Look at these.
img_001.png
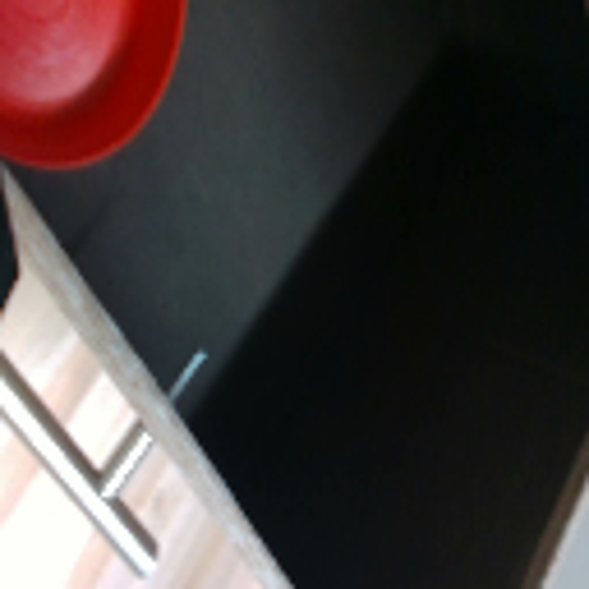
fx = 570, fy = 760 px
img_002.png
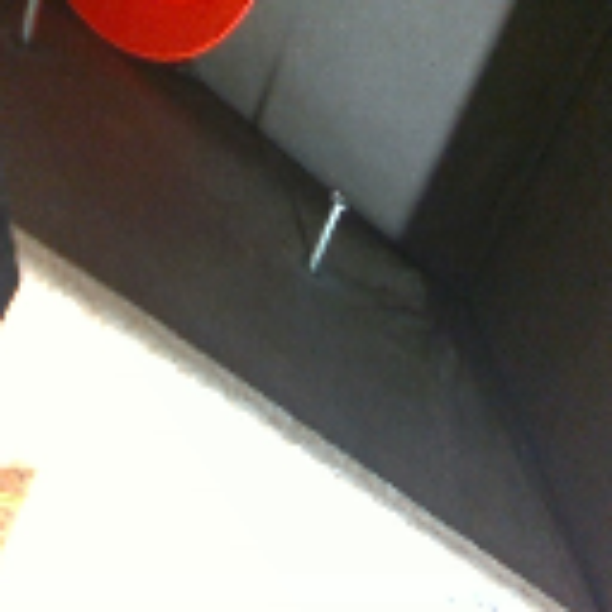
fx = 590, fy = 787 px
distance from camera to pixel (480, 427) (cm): 24
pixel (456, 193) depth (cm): 34
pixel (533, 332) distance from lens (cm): 29
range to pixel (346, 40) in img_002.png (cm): 32
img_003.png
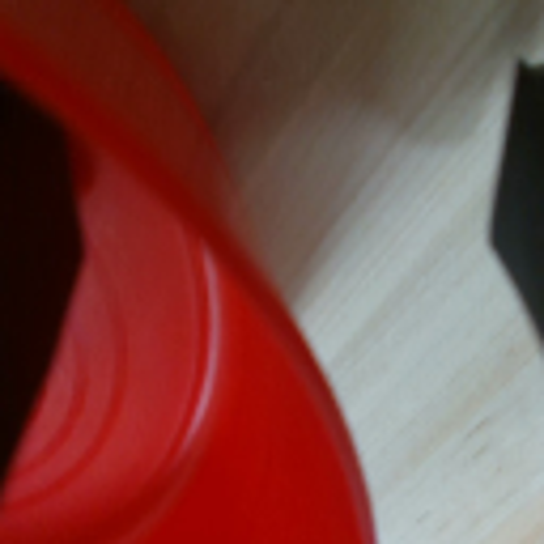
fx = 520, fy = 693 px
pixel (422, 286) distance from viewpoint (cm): 10
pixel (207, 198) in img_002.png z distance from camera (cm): 23
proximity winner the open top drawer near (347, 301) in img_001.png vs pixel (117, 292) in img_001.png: pixel (117, 292) in img_001.png
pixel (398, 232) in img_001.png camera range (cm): 40
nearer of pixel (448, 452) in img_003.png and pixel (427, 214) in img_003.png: pixel (427, 214) in img_003.png
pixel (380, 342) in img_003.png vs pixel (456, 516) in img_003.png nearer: pixel (380, 342) in img_003.png
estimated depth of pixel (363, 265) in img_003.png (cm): 10
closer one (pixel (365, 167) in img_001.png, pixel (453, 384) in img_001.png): pixel (453, 384) in img_001.png
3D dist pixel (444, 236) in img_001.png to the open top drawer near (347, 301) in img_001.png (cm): 7
